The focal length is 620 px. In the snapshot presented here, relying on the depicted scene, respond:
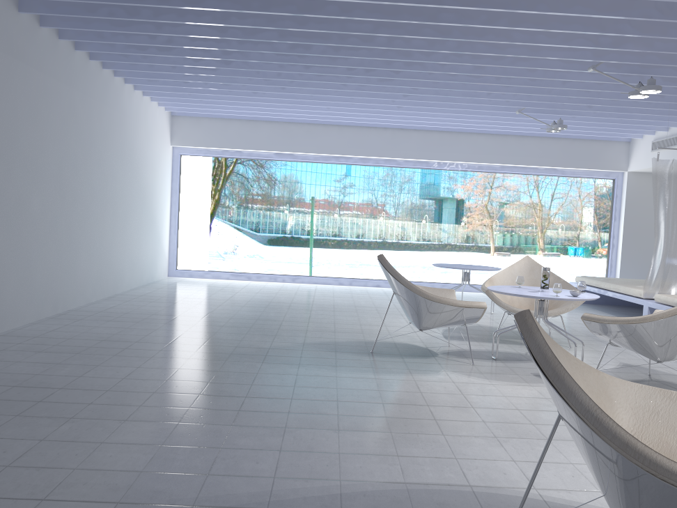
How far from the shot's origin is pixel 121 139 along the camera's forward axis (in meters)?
7.21

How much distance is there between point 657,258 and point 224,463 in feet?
19.3

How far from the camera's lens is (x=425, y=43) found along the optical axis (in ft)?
16.9

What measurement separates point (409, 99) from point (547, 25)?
2.87 m

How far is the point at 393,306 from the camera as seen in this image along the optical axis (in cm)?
749

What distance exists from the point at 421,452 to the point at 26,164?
159 inches

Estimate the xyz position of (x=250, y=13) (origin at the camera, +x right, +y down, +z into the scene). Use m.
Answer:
(-0.68, -1.86, 4.80)

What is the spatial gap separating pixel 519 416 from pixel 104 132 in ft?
17.4

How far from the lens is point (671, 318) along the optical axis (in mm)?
3663

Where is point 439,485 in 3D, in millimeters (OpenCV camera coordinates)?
(384, 881, 2344)

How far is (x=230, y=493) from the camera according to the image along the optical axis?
2187mm

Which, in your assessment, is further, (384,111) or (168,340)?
(384,111)

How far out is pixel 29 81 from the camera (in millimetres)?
4998

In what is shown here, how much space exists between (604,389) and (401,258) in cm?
928

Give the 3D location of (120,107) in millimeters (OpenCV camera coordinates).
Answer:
(-2499, -1674, 7109)

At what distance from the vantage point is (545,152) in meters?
9.45

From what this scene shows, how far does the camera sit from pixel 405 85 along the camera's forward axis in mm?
6568

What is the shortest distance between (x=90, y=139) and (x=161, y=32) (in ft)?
5.55

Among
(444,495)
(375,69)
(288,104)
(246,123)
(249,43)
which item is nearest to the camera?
(444,495)

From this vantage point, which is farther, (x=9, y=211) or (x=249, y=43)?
(x=249, y=43)

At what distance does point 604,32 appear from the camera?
4488 mm

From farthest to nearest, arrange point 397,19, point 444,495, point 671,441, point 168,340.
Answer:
1. point 168,340
2. point 397,19
3. point 444,495
4. point 671,441

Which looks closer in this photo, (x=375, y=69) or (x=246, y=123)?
(x=375, y=69)
